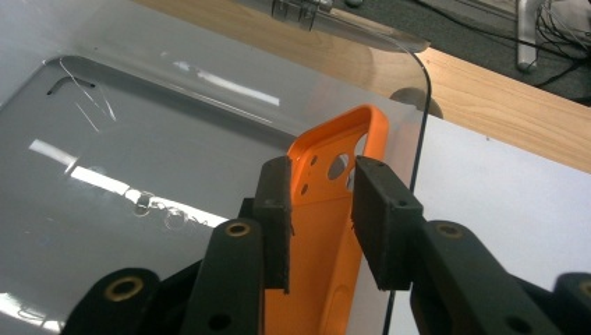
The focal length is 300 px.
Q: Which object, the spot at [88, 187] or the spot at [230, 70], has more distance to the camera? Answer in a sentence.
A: Looking at the spot at [88, 187] and the spot at [230, 70], the one further back is the spot at [230, 70].
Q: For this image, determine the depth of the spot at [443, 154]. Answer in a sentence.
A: From the lens, the spot at [443, 154] is about 0.227 m away.
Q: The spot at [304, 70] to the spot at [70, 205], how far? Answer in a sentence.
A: In the real scene, the spot at [304, 70] and the spot at [70, 205] are separated by 0.181 m, point to point.
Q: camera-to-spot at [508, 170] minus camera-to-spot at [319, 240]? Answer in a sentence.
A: Measured from the camera, the spot at [508, 170] sits behind the spot at [319, 240] by 0.096 m.
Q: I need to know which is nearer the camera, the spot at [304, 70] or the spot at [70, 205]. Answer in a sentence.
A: Looking at the spot at [304, 70] and the spot at [70, 205], the camera sits closer to the spot at [70, 205].
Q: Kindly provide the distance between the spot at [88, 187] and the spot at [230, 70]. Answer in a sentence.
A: The direct distance between the spot at [88, 187] and the spot at [230, 70] works out to 0.123 m.
